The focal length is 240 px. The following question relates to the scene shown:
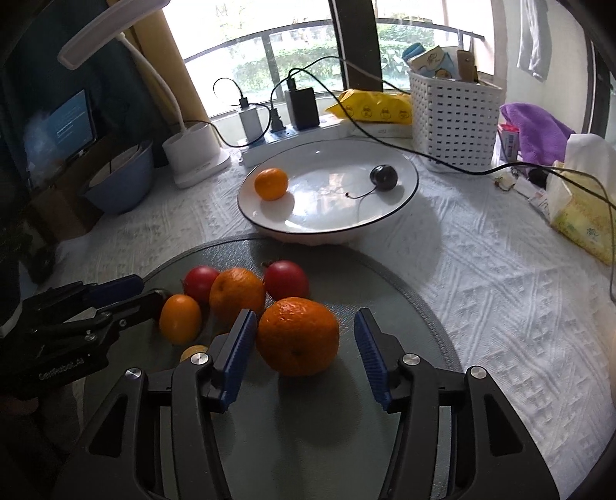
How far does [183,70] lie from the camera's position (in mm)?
274

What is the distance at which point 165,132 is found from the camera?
1.205 feet

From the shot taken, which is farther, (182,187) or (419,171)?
(182,187)

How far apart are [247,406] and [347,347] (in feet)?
0.236

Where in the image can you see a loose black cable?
(473,172)

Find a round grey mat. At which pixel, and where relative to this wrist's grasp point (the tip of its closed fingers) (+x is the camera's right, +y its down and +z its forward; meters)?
(347, 442), offset (0.022, 0.067, -0.034)

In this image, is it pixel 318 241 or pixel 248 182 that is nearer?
pixel 318 241

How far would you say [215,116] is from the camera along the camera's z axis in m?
1.681

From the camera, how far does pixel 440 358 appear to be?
115 millimetres

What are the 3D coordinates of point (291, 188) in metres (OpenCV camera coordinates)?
(-0.014, -0.070, 0.257)

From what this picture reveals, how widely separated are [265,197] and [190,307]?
13.9 centimetres

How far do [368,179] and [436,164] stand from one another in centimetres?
8.8

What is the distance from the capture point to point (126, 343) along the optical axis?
16.0cm

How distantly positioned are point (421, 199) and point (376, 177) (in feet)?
0.170

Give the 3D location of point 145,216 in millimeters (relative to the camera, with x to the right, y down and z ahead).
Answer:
(-247, -55, 305)

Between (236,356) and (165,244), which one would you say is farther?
(165,244)

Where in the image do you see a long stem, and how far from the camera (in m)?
(367, 194), 0.223 m

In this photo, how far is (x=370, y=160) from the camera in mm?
257

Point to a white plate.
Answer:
(398,204)

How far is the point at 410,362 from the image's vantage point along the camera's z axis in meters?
0.072

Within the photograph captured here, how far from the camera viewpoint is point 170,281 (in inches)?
7.93

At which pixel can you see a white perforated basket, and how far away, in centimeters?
(454, 127), 19.4 centimeters
